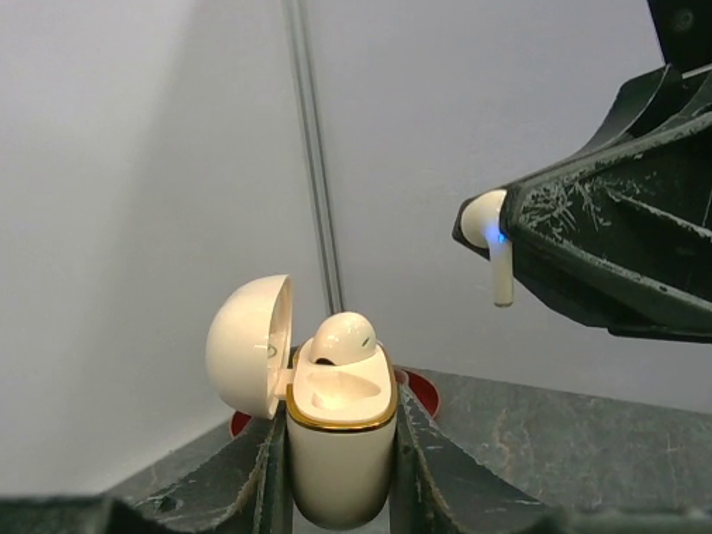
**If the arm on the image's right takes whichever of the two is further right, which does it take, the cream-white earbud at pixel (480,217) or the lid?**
the cream-white earbud

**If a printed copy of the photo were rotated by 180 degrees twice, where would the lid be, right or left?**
left

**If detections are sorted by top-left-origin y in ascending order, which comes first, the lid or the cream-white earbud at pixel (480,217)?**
the cream-white earbud

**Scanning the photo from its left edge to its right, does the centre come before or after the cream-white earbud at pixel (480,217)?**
before

